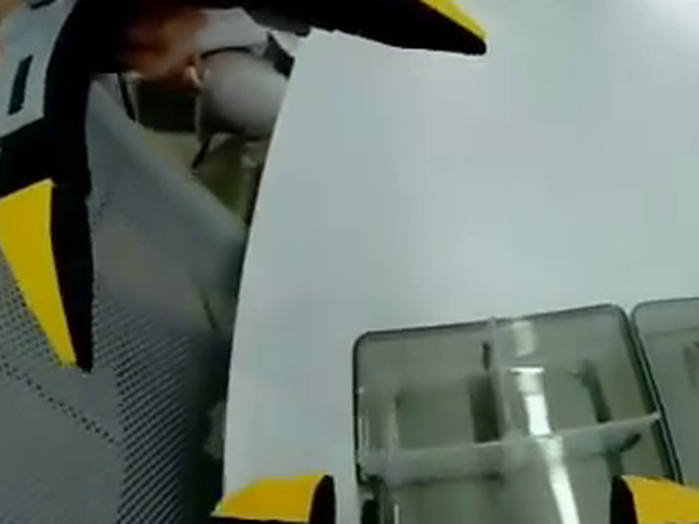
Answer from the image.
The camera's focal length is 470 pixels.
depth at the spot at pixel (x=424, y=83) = 376 mm.
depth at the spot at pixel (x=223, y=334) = 285 mm.
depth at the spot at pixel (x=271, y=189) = 329 mm.
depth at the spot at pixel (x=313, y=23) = 159 mm.
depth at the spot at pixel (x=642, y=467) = 151 mm.
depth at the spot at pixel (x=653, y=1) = 440 mm.
